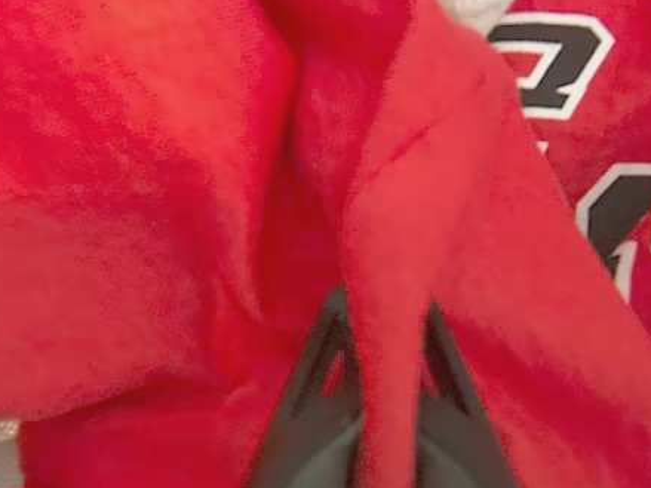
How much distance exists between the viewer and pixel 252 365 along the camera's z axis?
12.5cm

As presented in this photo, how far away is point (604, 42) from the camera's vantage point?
15.6cm

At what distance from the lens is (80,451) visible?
0.128 metres

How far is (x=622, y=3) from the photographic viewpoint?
155mm

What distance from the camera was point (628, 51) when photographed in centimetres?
15.5
